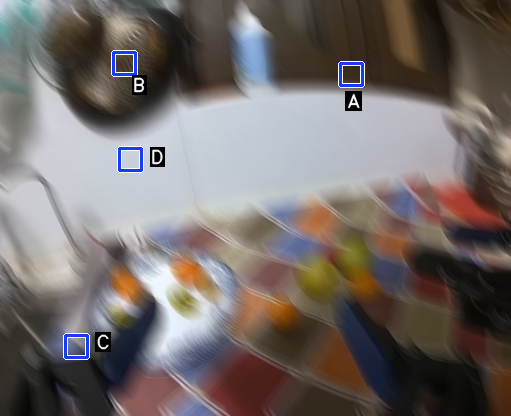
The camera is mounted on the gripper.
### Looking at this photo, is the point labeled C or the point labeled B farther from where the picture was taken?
The point labeled B

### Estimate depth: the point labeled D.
36.1 centimetres

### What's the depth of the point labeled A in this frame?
42.8 centimetres

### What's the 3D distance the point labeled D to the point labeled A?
47.8 centimetres

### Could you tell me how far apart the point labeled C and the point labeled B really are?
41.1 centimetres

